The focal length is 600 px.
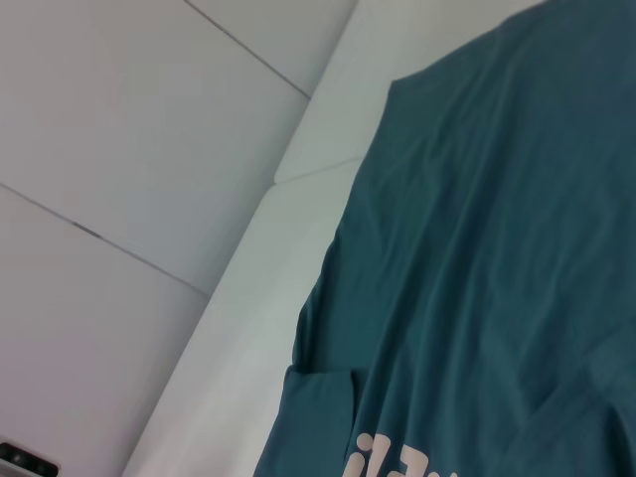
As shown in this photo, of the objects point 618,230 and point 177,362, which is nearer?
point 618,230

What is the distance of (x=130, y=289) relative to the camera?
1.008 metres

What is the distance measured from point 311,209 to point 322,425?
1.193 feet

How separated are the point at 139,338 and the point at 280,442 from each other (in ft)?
1.745

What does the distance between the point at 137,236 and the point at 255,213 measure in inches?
7.87

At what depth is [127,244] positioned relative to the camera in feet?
3.288

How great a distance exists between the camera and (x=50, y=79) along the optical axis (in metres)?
0.935

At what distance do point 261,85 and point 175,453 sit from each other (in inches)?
25.69

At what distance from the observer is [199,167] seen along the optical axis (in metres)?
1.059

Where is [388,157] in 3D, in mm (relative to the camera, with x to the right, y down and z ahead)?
(74, -98, 693)

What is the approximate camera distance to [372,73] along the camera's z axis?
0.896 meters

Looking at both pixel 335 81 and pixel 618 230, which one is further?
pixel 335 81

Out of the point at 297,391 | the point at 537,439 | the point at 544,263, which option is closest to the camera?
the point at 537,439

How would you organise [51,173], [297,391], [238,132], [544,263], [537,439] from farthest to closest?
[238,132]
[51,173]
[297,391]
[544,263]
[537,439]

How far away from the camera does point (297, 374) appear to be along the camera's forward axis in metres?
0.583

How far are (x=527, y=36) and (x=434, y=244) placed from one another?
233 millimetres

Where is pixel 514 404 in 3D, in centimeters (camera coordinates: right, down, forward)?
(11.9, 10.2, 38.0)

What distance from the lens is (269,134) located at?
1.121 m

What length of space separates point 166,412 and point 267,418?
1.033ft

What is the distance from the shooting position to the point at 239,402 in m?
0.711

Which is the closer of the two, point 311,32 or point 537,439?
point 537,439

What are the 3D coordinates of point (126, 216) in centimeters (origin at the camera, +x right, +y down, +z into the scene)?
(-32.6, -4.3, 100.1)

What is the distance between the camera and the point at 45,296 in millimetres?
943
